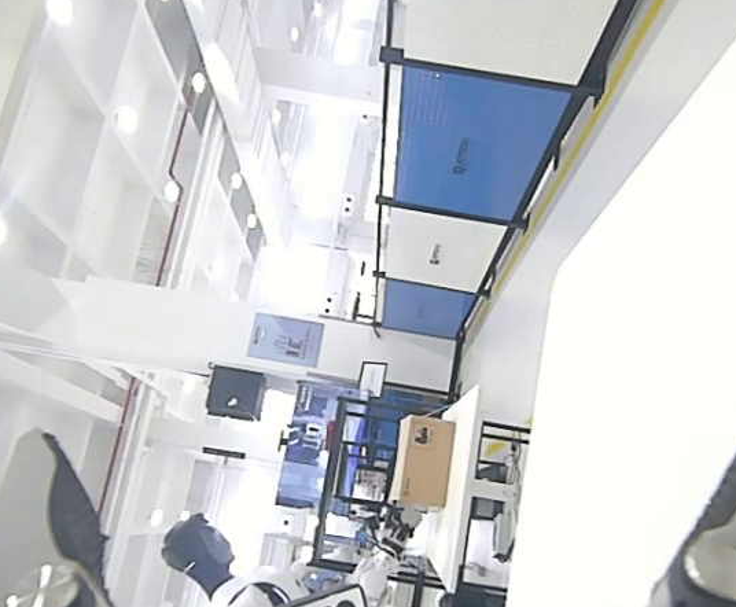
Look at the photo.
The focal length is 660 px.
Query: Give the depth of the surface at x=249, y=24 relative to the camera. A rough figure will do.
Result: 6.2 metres
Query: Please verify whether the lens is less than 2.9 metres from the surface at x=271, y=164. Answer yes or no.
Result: No
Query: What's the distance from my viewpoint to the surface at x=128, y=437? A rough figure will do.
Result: 5.6 metres
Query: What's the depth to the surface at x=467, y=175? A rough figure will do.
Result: 3.8 metres
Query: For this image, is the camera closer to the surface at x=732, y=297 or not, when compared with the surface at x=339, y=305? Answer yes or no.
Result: Yes
